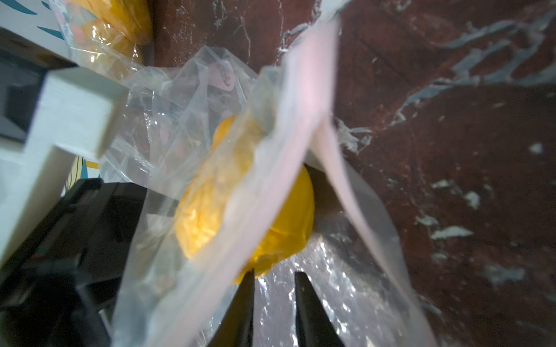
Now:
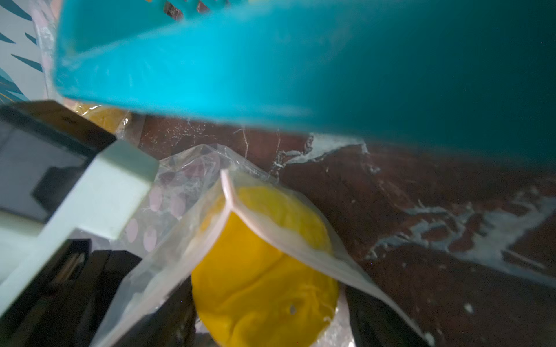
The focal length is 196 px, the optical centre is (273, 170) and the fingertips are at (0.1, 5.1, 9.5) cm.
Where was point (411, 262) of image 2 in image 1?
[452, 111]
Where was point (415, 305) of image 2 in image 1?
[454, 163]
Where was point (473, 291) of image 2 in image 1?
[548, 123]
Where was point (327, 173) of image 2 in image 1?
[340, 36]
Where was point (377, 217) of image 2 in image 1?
[406, 69]
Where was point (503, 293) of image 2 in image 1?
out of view
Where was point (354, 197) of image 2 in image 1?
[375, 54]
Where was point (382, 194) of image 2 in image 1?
[413, 36]
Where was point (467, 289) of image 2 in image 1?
[537, 124]
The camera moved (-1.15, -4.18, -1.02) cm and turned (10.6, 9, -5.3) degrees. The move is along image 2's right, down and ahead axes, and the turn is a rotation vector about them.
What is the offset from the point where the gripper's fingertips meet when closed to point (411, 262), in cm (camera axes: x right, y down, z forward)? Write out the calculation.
Same point in image 1: (452, 111)
Lens distortion: small, but non-square pixels can throw off triangulation
Estimated depth ~ 9.5 cm
Right of the camera ~ 6.7 cm
Down from the camera ~ 4.2 cm
Offset = (right, down, depth) - fingertips = (6.7, 4.2, 9.5) - (0.1, 5.1, 9.5) = (6.6, -0.9, 0.0) cm
If I closed now, would that point be between the fingertips? no
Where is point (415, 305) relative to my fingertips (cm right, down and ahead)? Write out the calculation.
Same point in image 1: (454, 163)
Lens distortion: small, but non-square pixels can throw off triangulation
Estimated depth ~ 9.3 cm
Right of the camera ~ 6.8 cm
Down from the camera ~ 6.0 cm
Offset = (right, down, depth) - fingertips = (6.8, 6.0, 9.3) - (0.1, 5.1, 9.5) = (6.7, 0.9, -0.2) cm
If I closed now, would that point be between the fingertips? no
